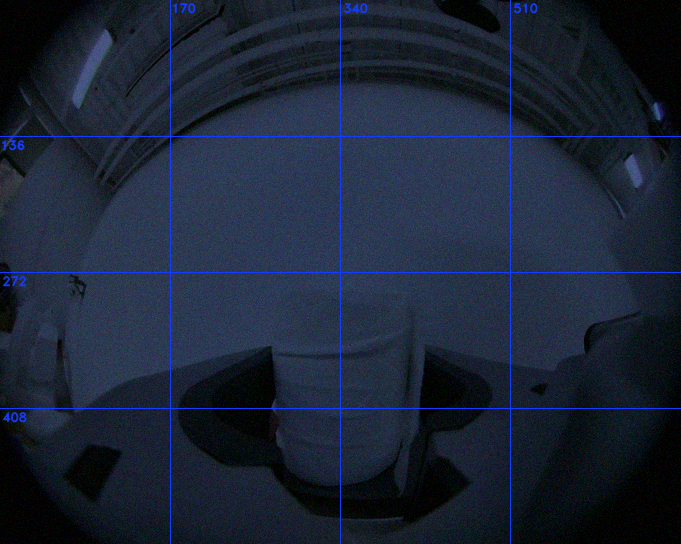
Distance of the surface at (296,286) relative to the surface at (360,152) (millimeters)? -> 265 mm
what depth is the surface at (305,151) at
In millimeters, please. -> 276 mm
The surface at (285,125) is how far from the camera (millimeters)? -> 361 mm
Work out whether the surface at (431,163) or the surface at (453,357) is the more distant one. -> The surface at (431,163)
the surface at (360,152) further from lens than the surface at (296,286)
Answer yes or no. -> Yes
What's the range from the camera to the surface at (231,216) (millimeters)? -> 225 mm
